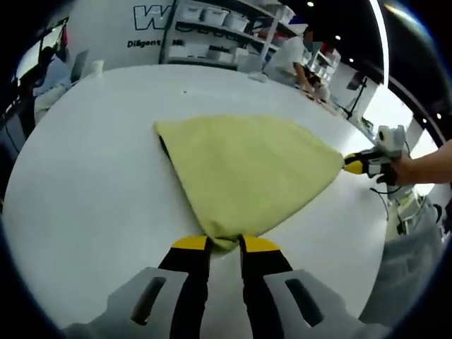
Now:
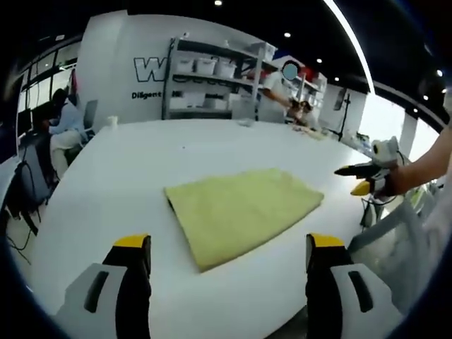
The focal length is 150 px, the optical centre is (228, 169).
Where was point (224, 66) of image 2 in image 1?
[235, 18]
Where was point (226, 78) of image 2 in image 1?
[236, 31]
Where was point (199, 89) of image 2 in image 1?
[203, 40]
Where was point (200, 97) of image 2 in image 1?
[204, 47]
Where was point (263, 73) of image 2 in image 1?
[276, 34]
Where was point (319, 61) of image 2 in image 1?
[338, 37]
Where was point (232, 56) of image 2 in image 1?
[244, 13]
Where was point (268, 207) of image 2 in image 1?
[318, 204]
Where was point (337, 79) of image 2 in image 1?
[351, 60]
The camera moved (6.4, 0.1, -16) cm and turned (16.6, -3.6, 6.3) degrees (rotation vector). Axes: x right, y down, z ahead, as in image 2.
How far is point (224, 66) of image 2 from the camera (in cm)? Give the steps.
Match in image 1: (235, 18)
Lens distortion: too large to triangulate
Estimated depth ≈ 193.2 cm
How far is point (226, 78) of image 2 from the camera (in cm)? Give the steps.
Match in image 1: (236, 31)
Lens distortion: too large to triangulate
Estimated depth ≈ 205.1 cm
